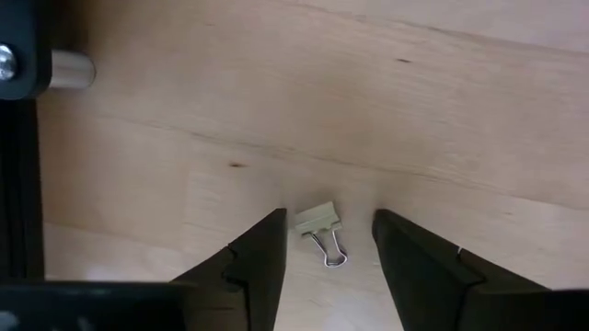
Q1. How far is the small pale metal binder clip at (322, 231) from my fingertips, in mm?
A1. 4

